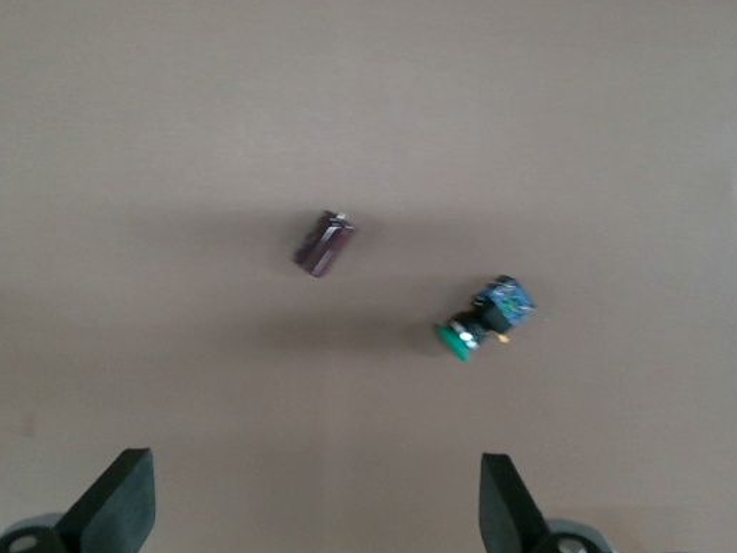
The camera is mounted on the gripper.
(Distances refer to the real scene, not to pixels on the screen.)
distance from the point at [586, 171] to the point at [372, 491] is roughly 348 mm
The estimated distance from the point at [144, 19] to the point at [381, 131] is 212 mm.
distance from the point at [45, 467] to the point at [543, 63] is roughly 566 mm
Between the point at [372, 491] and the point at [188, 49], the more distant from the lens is the point at [372, 491].
